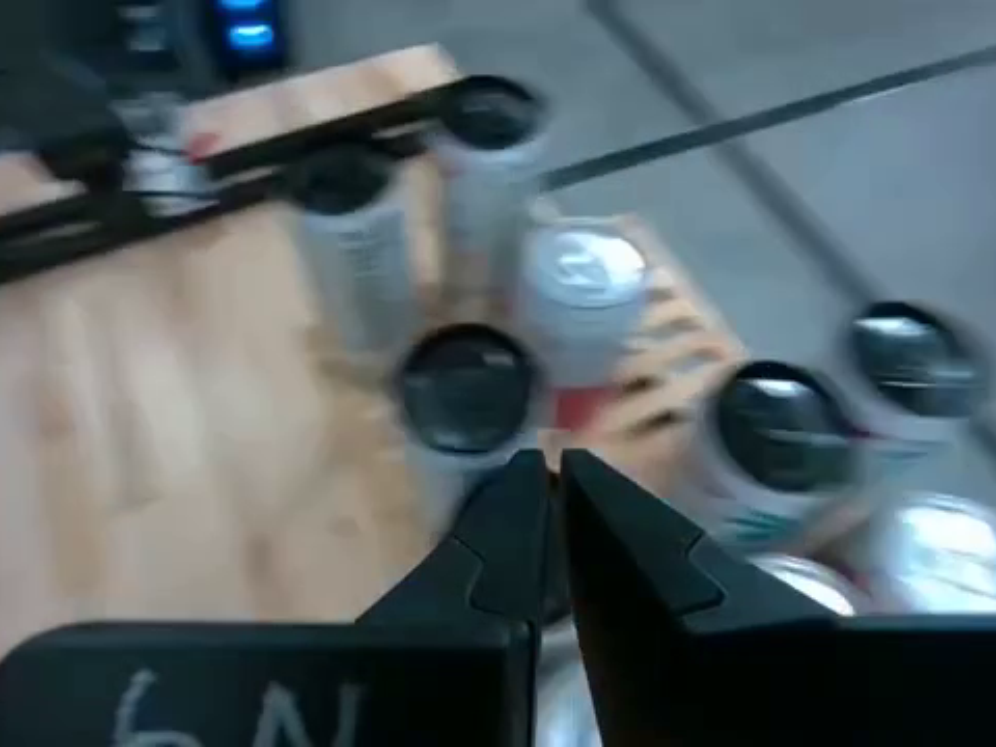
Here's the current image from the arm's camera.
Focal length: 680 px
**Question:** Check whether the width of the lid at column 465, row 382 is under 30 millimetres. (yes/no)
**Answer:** no

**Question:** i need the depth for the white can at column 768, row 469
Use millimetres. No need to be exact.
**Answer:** 232

